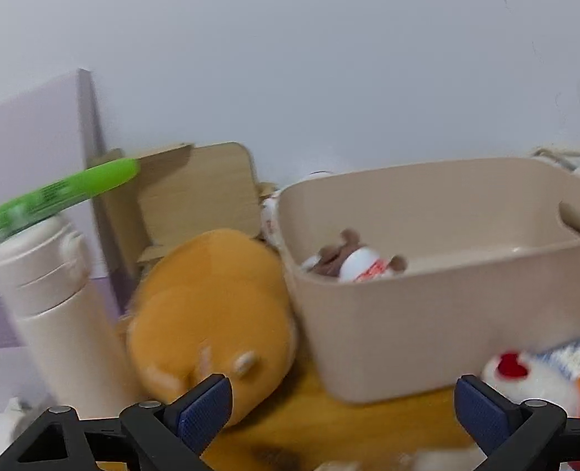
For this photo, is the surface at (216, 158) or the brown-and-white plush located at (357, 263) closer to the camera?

The closer one is the brown-and-white plush located at (357, 263).

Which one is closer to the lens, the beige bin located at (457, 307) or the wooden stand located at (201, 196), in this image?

It's the beige bin.

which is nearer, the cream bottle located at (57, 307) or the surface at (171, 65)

The cream bottle located at (57, 307) is closer.

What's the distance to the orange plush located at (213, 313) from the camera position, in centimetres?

I'd say 26.2 centimeters.

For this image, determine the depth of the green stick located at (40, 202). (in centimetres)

Close to 21.0 centimeters.

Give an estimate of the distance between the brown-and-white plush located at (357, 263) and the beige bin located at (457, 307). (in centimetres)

Around 8.2 centimeters, point to point.

